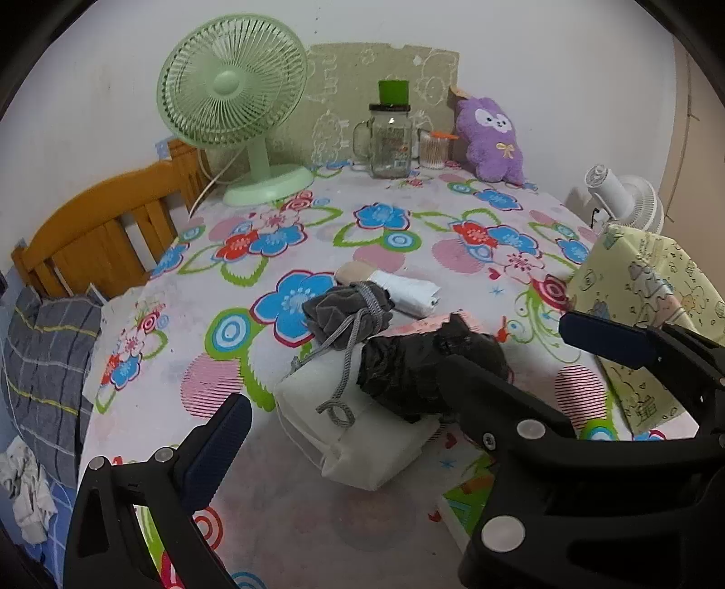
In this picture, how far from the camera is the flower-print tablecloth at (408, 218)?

0.347 m, roughly.

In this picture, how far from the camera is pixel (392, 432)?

0.140 m, roughly.

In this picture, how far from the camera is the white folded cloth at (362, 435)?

0.136 m, roughly.

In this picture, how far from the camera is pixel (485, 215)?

0.358 m, roughly.

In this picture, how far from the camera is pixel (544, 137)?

0.523 m, roughly.

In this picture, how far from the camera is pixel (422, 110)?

0.481 m, roughly.

